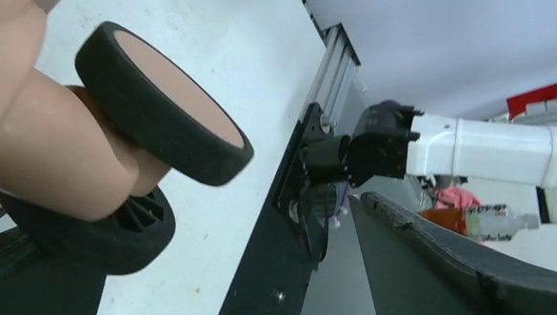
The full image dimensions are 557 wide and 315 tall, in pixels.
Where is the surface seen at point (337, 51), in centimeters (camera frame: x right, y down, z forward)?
(10.2, -18.6, 72.9)

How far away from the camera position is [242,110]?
1.550 feet

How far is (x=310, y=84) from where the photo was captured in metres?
0.63

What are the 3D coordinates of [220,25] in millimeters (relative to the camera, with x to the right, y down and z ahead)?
(-66, -150, 461)

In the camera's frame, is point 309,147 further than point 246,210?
Yes

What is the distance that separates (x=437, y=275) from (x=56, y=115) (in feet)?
0.27

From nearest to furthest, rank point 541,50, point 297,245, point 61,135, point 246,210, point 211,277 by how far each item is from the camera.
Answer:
point 61,135
point 211,277
point 246,210
point 297,245
point 541,50

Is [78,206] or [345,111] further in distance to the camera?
[345,111]

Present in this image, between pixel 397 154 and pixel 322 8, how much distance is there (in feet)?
1.21

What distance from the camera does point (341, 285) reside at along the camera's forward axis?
60.7cm

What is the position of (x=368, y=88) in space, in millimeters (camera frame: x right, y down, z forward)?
(178, -136, 828)

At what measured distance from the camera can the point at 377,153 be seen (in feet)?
1.57

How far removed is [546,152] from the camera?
0.42 meters

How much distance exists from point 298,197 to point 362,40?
36.9 centimetres

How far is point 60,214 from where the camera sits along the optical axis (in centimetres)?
8.2

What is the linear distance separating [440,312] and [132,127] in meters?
0.07

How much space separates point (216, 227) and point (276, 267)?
0.355ft

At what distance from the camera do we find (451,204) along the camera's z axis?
99.3 cm

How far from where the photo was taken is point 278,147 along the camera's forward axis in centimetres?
52.7

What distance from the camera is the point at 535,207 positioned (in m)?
0.83

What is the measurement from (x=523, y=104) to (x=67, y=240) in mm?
841

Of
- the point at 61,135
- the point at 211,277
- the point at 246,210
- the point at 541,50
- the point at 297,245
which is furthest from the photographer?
the point at 541,50

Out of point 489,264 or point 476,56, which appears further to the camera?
point 476,56
